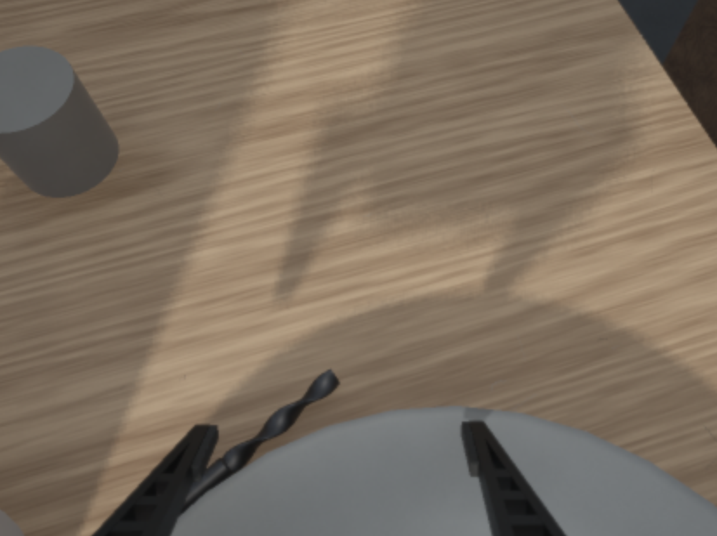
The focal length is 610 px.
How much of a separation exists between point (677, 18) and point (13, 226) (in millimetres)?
1650

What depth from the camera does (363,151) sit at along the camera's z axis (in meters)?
0.225

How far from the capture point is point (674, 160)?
0.218m

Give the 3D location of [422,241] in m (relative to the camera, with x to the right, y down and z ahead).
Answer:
(0.022, -0.009, 0.207)

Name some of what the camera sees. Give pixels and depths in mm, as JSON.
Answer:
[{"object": "cylinder", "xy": [39, 120], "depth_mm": 190}]

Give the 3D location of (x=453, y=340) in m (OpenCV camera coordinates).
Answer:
(0.030, 0.023, 0.192)

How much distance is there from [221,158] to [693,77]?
0.694 meters

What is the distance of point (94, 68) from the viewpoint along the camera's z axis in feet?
0.811

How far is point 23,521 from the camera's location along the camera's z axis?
0.175 m

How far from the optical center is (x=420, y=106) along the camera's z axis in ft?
0.764

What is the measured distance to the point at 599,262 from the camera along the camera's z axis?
0.660 ft

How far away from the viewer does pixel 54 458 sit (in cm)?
18.2

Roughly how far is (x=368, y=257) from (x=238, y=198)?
0.052m

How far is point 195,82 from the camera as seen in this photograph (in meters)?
0.242

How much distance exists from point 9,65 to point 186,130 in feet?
0.191
